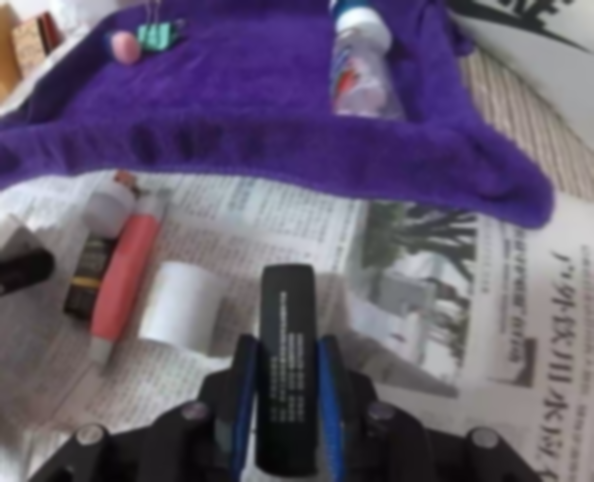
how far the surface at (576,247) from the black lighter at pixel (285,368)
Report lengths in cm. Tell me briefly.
About 16.1 centimeters.
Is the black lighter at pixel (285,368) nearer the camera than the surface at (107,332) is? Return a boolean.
True
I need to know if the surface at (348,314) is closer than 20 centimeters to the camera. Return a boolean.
True
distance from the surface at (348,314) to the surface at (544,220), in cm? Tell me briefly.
Close to 11.6 centimeters.
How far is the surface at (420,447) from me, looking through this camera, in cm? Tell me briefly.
Depth: 5.9 centimeters.
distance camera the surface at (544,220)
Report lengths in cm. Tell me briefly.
Roughly 14.4 centimeters from the viewpoint.
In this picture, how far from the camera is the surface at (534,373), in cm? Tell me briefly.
About 11.5 centimeters from the camera.
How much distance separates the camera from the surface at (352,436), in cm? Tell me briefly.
The depth is 6.7 centimeters.
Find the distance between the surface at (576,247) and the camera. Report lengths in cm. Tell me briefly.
13.7 centimeters from the camera.
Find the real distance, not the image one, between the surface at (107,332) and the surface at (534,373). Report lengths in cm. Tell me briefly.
About 18.9 centimeters, straight-line.
